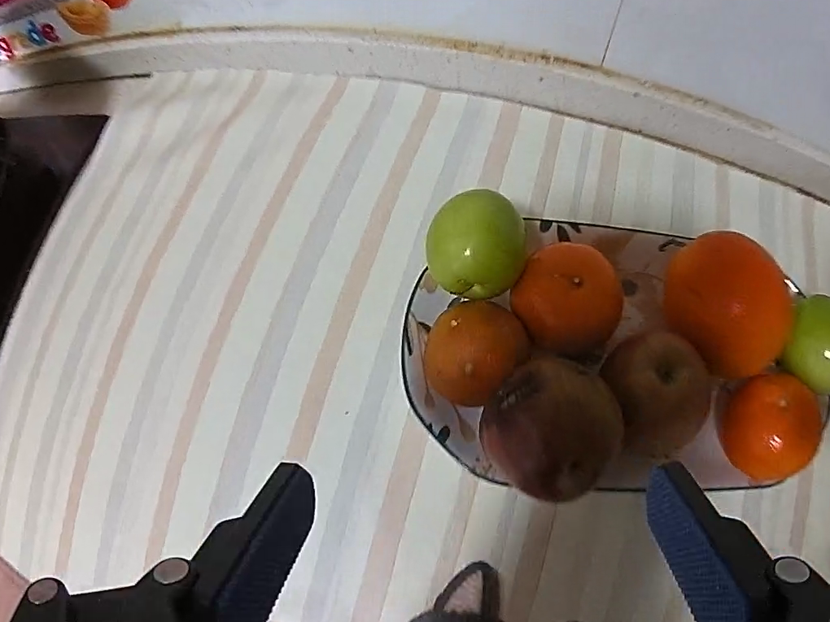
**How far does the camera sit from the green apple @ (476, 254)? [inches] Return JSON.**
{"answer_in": 9.5}

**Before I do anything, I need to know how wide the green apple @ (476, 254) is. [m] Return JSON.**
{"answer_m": 0.050}

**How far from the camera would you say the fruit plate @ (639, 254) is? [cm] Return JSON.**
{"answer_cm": 30.2}

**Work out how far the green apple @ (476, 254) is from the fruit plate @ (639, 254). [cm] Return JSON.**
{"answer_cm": 12.1}

